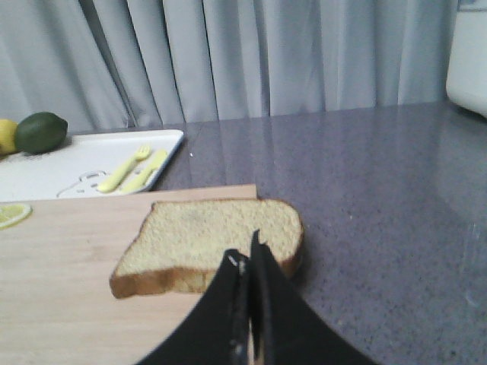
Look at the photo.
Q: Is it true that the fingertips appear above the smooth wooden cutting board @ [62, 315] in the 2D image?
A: Yes.
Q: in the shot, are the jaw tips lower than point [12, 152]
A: Yes.
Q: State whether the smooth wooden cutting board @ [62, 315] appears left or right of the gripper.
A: Easy: left.
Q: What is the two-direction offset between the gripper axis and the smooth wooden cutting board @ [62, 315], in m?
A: You'd move 0.128 metres left and 0.113 metres down.
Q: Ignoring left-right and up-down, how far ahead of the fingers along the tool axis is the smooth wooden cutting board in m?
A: Looks like 0.112 metres.
